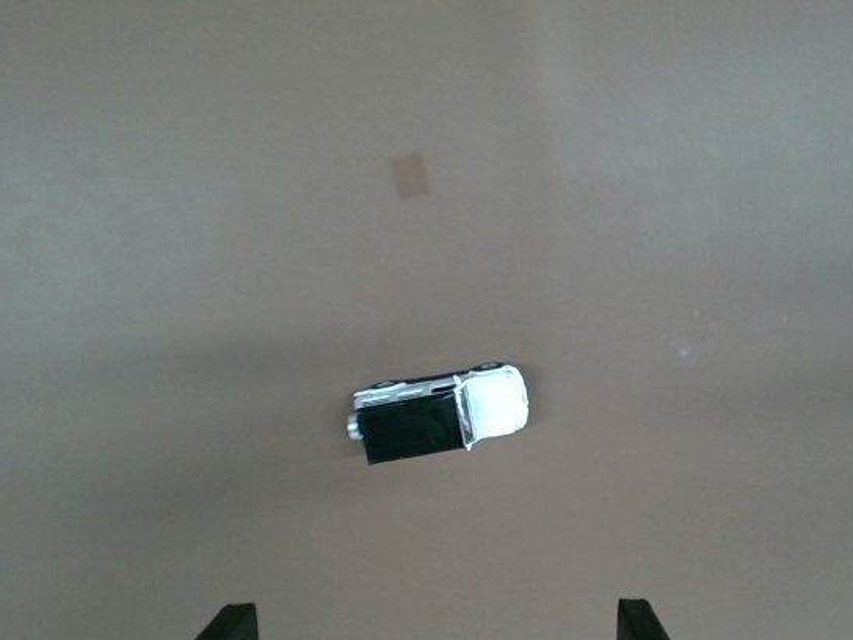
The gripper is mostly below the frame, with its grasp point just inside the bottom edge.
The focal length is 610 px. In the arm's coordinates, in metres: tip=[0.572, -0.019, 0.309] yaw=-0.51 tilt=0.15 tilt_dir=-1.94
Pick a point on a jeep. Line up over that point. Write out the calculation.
Jeep: pixel (441, 413)
Spot straight below the gripper: (456, 377)
Offset right in the picture ≈ -0.011 m
Offset up in the picture ≈ -0.022 m
Picture right, in the arm's axes = (cos(yaw), sin(yaw)) = (cos(-0.51), sin(-0.51)) = (0.873, -0.488)
Picture up, in the arm's axes = (-sin(yaw), cos(yaw)) = (0.488, 0.873)
Move = offset right × picture right + offset up × picture up = -0.011 × (0.873, -0.488) + (-0.022) × (0.488, 0.873) = (-0.020, -0.014) m
New position = tip + move = (0.572, -0.019) + (-0.020, -0.014) = (0.552, -0.033) m
Distance to move = √((-0.020)² + (-0.014)²) = 0.024 m
Lined up to begin with (within 0.02 m)? 0.024 ≥ 0.02, so no
